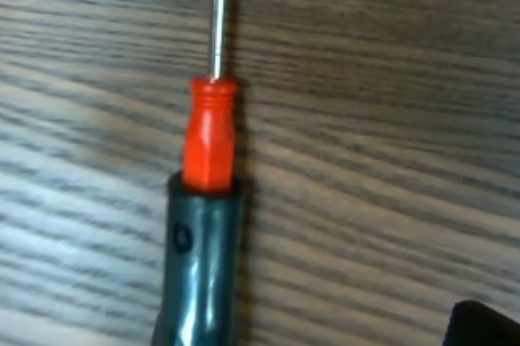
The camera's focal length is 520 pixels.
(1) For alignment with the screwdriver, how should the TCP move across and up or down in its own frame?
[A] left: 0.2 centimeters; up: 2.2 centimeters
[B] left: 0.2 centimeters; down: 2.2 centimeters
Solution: B
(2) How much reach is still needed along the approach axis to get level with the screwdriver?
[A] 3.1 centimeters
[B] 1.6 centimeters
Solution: B
